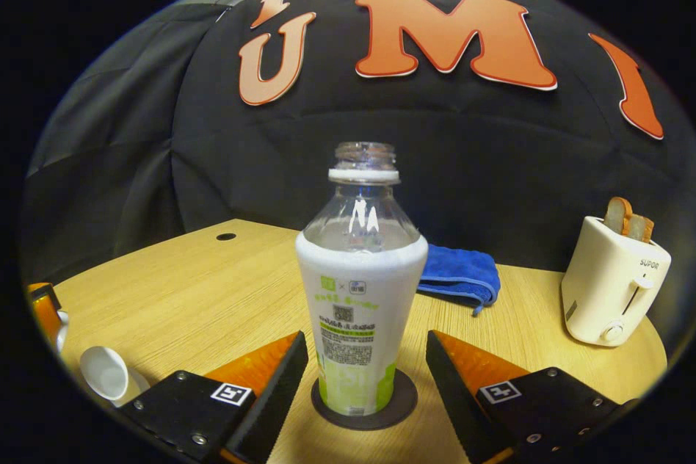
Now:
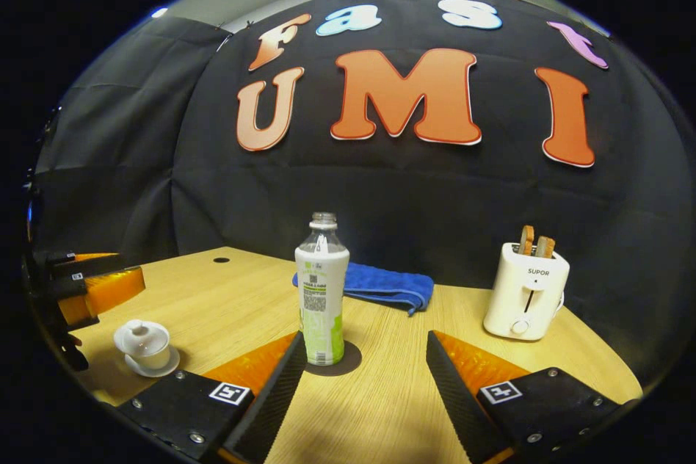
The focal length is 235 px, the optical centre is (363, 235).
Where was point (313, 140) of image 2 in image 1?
[332, 82]
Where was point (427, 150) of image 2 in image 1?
[490, 92]
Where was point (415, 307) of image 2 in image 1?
[482, 304]
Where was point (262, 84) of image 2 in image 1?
[266, 36]
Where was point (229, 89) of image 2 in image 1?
[230, 49]
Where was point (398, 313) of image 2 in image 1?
[459, 310]
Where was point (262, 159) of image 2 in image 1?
[270, 113]
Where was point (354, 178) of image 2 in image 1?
[393, 125]
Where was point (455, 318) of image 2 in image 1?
[529, 316]
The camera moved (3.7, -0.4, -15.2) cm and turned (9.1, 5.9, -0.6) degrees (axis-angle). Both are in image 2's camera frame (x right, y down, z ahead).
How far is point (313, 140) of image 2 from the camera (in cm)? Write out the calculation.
Same point in image 1: (332, 82)
Lens distortion: too large to triangulate
Estimated depth: about 58.6 cm
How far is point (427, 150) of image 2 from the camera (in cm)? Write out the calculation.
Same point in image 1: (490, 92)
Lens distortion: too large to triangulate
Estimated depth: about 49.0 cm
